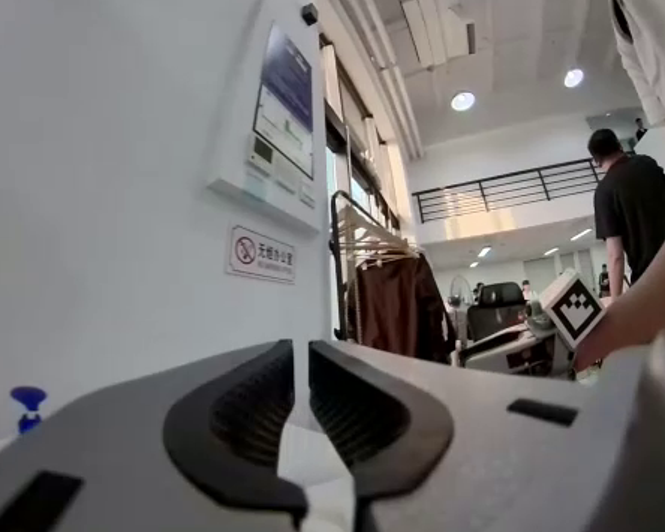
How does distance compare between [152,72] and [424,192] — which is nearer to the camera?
[152,72]

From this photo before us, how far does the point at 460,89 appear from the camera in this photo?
396.9cm

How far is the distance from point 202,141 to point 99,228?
11.37 inches

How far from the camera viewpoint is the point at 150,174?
0.298 m

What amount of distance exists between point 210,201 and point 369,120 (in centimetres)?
459.6

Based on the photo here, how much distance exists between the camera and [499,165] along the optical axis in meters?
4.673

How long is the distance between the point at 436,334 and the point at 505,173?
18.372ft

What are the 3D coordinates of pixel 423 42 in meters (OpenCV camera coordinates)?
(1.878, -4.016, 2.926)

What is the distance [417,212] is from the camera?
18.494 feet

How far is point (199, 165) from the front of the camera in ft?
1.294

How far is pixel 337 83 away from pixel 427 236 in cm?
420.1

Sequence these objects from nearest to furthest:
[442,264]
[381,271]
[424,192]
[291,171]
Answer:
[291,171], [381,271], [424,192], [442,264]

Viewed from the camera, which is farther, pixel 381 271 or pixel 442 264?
pixel 442 264

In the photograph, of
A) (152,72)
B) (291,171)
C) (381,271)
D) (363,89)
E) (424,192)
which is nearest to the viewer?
(152,72)

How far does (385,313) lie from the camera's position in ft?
4.476

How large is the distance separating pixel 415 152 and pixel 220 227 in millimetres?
6308

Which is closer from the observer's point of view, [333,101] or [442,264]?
[333,101]

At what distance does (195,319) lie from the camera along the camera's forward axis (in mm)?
378

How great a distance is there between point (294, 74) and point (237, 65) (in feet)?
1.056

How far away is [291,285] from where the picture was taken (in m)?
0.660

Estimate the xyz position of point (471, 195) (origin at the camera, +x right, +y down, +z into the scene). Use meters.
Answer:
(3.444, -1.614, 5.054)

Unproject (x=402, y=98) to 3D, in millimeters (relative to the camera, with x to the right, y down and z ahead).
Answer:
(1529, -3324, 3808)

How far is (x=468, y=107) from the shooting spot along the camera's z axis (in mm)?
4221
